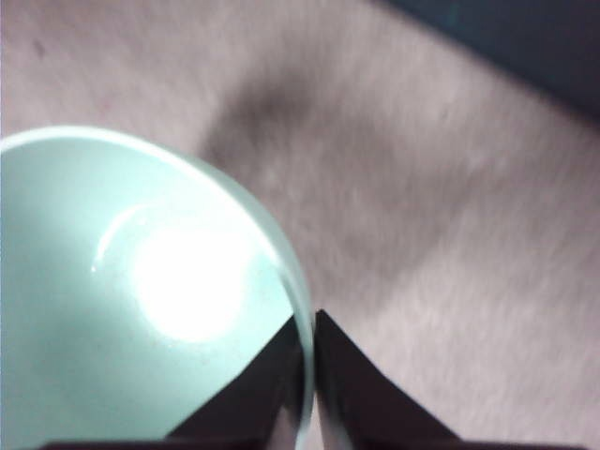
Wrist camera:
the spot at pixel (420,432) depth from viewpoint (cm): 7
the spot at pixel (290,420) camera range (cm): 9
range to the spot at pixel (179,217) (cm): 15
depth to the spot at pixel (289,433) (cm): 9
